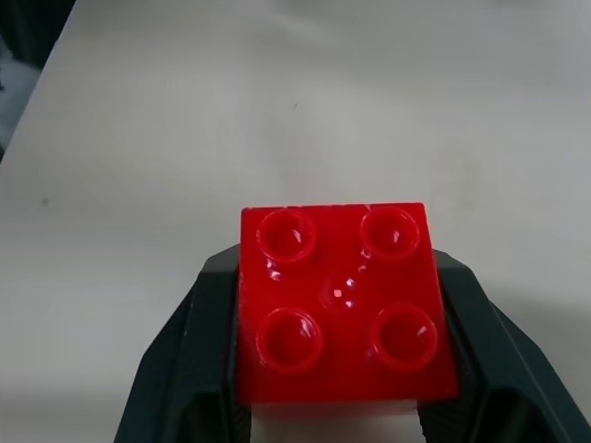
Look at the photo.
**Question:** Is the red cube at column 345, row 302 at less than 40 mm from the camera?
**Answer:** no

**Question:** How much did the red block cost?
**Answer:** Can't tell from the photo.

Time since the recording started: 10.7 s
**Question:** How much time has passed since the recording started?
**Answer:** 10.7 seconds have passed since the recording started.

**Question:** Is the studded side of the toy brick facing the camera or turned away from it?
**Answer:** Facing the camera.

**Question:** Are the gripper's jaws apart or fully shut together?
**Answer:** Apart, either side of a block.

